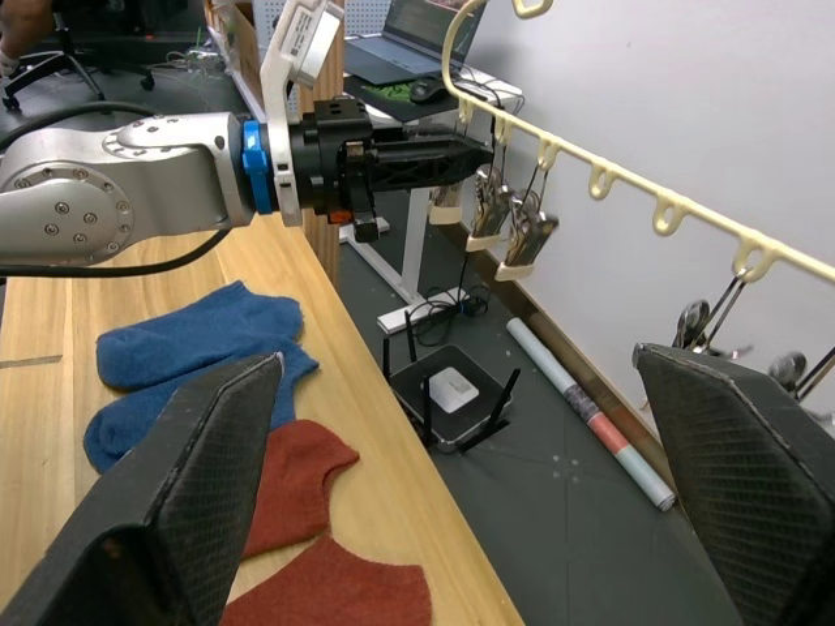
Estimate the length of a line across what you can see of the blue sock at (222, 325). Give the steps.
Actual span ≈ 17.8 cm
Endpoints: (99, 375), (291, 299)
Apparent span = sqrt((291 - 99)^2 + (375 - 299)^2) = 206 px
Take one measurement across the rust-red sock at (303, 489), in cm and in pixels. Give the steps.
Actual span ≈ 9.3 cm
Endpoints: (292, 542), (318, 424)
Apparent span = sqrt((318 - 292)^2 + (542 - 424)^2) = 121 px
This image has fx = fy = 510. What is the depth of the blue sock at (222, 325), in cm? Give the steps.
Depth = focal length * actual span / apparent span = 510 * 17.8 / 206 = 44.1 cm
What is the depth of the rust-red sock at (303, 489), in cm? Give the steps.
Depth = focal length * actual span / apparent span = 510 * 9.3 / 121 = 39.2 cm
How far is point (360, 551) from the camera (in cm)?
34.4
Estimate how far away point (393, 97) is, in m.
1.092
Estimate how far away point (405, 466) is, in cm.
40.1
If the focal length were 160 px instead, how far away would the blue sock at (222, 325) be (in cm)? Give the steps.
Depth = focal length * actual span / apparent span = 160 * 17.8 / 206 = 13.8 cm
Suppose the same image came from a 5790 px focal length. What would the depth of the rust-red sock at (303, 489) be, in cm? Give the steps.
Depth = focal length * actual span / apparent span = 5790 * 9.3 / 121 = 445.0 cm
